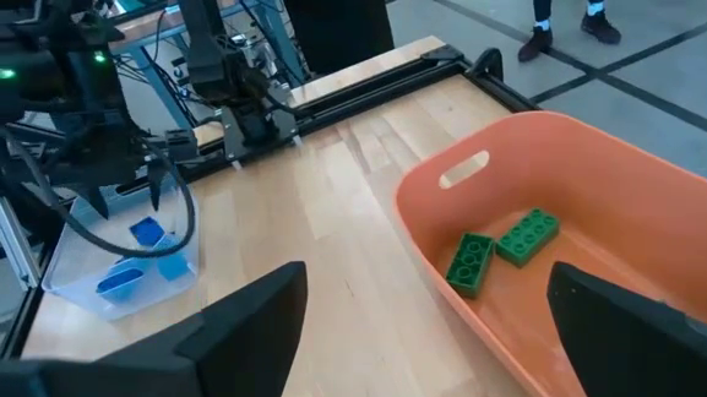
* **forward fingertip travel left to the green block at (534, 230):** 27.5 centimeters
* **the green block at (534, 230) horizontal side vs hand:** Right
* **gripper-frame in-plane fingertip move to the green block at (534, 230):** 13.4 centimeters to the right; 9.7 centimeters down
